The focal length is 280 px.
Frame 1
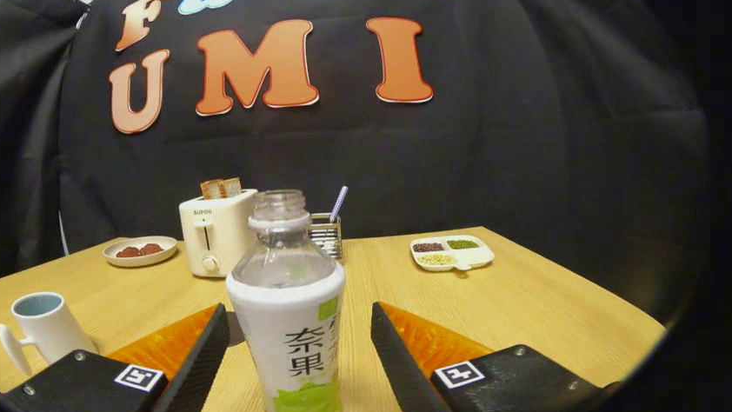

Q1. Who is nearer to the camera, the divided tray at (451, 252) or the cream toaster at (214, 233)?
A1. The cream toaster.

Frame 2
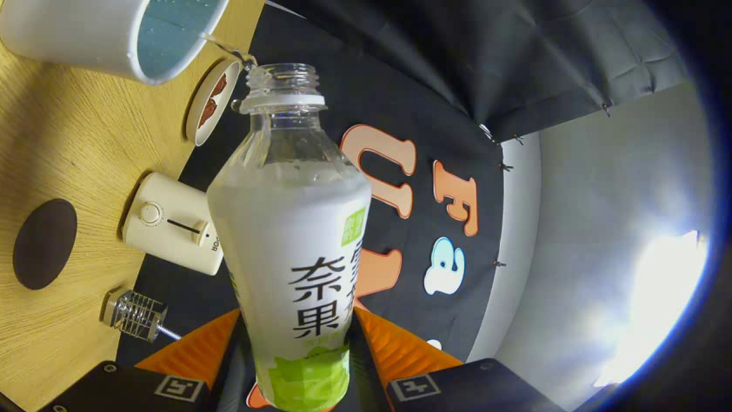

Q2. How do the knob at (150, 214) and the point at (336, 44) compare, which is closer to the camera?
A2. The knob at (150, 214).

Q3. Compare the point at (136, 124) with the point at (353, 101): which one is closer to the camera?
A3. The point at (136, 124).

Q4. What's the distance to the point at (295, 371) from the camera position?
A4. 11 cm.

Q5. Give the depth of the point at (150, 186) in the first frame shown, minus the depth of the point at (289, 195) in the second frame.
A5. 56 cm.

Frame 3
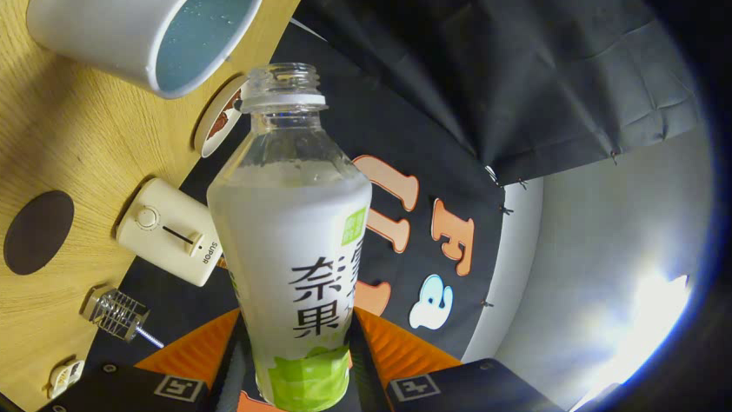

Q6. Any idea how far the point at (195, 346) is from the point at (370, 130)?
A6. 87 cm.

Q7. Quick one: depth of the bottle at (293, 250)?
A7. 8 cm.

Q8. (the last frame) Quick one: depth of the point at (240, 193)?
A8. 8 cm.

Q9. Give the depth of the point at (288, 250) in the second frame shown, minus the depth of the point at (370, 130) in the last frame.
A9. -81 cm.

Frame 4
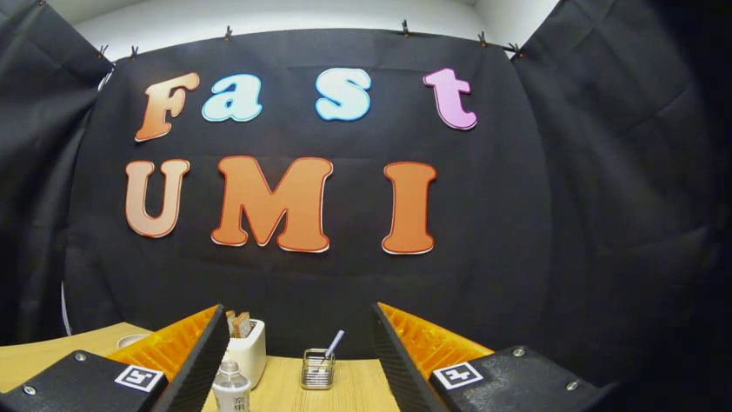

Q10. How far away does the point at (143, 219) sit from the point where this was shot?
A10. 74 cm.

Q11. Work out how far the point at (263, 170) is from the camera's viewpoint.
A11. 79 cm.

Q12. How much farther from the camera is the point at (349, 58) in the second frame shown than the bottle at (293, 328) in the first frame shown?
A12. 75 cm.

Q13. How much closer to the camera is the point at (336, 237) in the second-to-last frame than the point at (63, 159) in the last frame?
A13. 56 cm.

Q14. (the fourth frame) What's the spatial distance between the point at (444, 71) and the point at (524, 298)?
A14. 92 cm.

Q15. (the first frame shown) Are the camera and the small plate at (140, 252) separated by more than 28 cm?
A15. Yes.

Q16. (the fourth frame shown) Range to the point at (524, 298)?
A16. 79 cm.

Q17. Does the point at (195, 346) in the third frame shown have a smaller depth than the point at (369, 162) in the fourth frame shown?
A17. Yes.

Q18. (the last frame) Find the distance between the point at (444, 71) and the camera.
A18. 89 cm.

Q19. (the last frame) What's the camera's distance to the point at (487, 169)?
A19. 84 cm.

